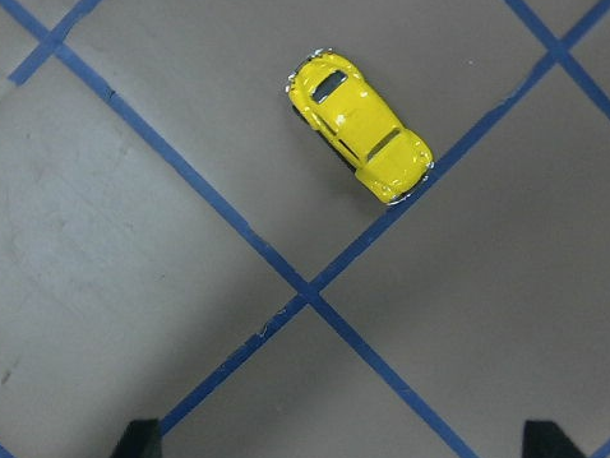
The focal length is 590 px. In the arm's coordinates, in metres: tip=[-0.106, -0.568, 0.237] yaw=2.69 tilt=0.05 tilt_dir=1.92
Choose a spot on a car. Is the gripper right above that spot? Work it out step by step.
Car: pixel (387, 156)
Where the gripper would land: (295, 257)
Error right in the image ≈ 0.056 m
Error up in the image ≈ 0.068 m
Image right, in the arm's axes = (cos(yaw), sin(yaw)) = (cos(2.69), sin(2.69)) = (-0.900, 0.436)
Image up, in the arm's axes = (-sin(yaw), cos(yaw)) = (-0.436, -0.900)
Move = error right × image right + error up × image up = 0.056 × (-0.900, 0.436) + 0.068 × (-0.436, -0.900) = (-0.080, -0.037) m
Target = tip + move = (-0.106, -0.568) + (-0.080, -0.037) = (-0.186, -0.605) m
Length of the move = √((-0.080)² + (-0.037)²) = 0.088 m
Lined up (within 0.02 m)? 0.088 ≥ 0.02, so no
